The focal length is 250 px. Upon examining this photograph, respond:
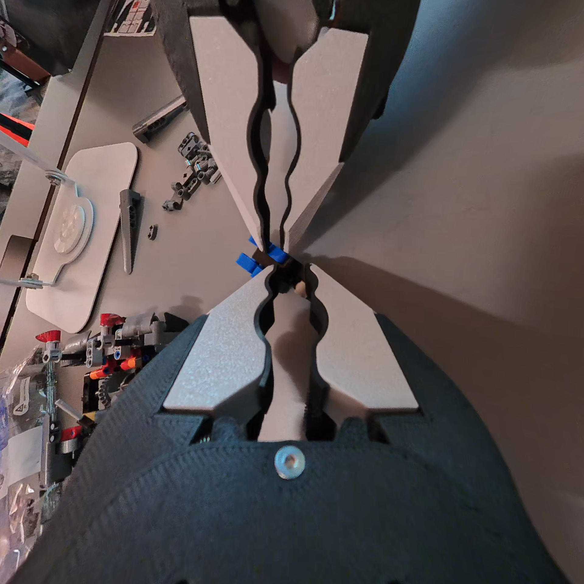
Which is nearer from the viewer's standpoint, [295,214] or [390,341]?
[390,341]

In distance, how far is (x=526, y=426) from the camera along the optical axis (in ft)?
0.34

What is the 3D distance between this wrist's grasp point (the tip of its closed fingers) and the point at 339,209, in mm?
50

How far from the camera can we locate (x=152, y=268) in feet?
0.76

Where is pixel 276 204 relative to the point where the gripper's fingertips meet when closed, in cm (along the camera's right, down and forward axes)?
(-1.2, -5.0, 3.2)

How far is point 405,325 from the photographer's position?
13.2 centimetres

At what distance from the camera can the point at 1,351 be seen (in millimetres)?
354

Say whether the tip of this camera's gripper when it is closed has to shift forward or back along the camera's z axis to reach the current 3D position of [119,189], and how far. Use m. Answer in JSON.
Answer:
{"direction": "forward", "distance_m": 0.125}

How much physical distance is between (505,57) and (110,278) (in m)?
0.35

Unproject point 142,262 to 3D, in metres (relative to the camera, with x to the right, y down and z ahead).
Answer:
(-0.147, -0.029, 0.241)

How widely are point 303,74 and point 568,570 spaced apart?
0.21 m

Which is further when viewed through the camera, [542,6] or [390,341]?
[542,6]

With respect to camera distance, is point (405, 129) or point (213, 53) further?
point (405, 129)

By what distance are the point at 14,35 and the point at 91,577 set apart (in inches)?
26.48

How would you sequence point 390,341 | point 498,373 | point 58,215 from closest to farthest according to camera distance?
point 390,341
point 498,373
point 58,215

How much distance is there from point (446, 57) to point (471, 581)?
0.735ft

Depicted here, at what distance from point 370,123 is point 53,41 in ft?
1.85

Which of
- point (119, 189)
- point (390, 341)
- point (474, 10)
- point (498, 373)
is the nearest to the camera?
point (390, 341)

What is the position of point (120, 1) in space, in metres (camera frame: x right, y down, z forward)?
(-0.261, -0.441, 0.372)

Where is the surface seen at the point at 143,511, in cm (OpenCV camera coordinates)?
(-2.6, 3.8, 4.3)

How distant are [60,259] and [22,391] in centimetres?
14.9

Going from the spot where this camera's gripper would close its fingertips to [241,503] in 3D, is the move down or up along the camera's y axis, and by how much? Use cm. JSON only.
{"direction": "down", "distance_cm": 5.3}

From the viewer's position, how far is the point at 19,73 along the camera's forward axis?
2834mm

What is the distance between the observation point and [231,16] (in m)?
0.09

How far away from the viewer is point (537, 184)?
4.64 inches

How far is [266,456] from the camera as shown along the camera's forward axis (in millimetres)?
50

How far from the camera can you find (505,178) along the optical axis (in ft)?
0.41
